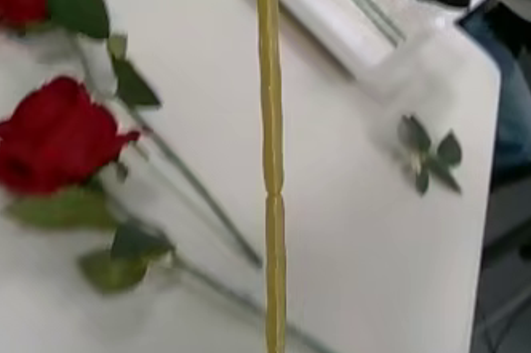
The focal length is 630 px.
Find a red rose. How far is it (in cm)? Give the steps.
Position in the image: (56, 134)
Opposite edges: (7, 187), (96, 104)
Apparent size = sqrt((96 - 7)**2 + (187 - 104)**2) = 122 px
Physical size ~ 7.4 cm
Depth = focal length * physical size / apparent size = 630 * 7.4 / 122 = 38.2 cm
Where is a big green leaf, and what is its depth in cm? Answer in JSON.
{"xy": [72, 0], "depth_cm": 45.6}
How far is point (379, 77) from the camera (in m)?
0.725
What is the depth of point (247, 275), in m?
0.468
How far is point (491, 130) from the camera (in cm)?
89.5
